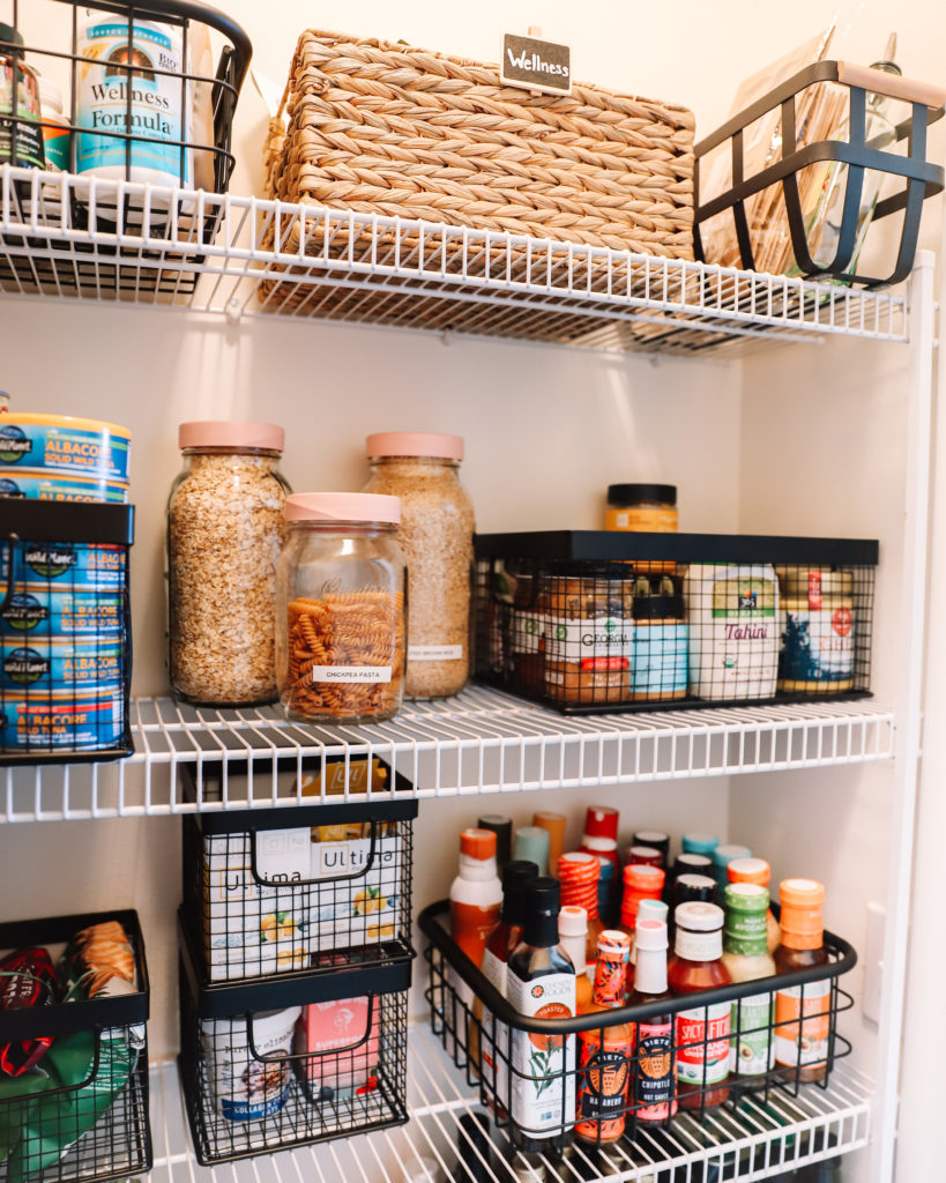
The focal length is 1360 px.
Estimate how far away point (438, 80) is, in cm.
101.3
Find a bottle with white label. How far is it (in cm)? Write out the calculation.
Position in the image: (533, 1048)
Endpoints: (542, 876), (542, 1150)
Apparent size = 1150 - 876 = 274 px
Physical size ≈ 21.1 cm
Distance = focal length × physical size / apparent size = 1360 × 21.1 / 274 = 104.7 cm
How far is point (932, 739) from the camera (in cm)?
113.0
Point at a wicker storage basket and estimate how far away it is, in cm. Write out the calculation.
Position in the image: (479, 148)
Endpoints: (277, 119), (692, 187)
Apparent size = √((692 - 277)² + (187 - 119)²) = 421 px
Physical size ≈ 31.8 cm
Distance = focal length × physical size / apparent size = 1360 × 31.8 / 421 = 102.7 cm
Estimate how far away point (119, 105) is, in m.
0.907
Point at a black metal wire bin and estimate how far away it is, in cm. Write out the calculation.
Position in the image: (632, 1068)
Endpoints: (447, 1049), (848, 1049)
Apparent size = 848 - 447 = 401 px
Physical size ≈ 32.3 cm
Distance = focal length × physical size / apparent size = 1360 × 32.3 / 401 = 109.5 cm
